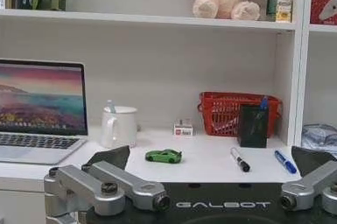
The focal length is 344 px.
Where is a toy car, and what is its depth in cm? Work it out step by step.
Pixel: (164, 155)
Endpoints: (145, 156), (181, 156)
Apparent size = 181 - 145 = 36 px
Physical size ≈ 8.2 cm
Distance from the camera = focal length * physical size / apparent size = 344 * 8.2 / 36 = 78.4 cm
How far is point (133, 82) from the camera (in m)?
1.19
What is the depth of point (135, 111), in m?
0.87
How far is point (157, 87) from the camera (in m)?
1.19
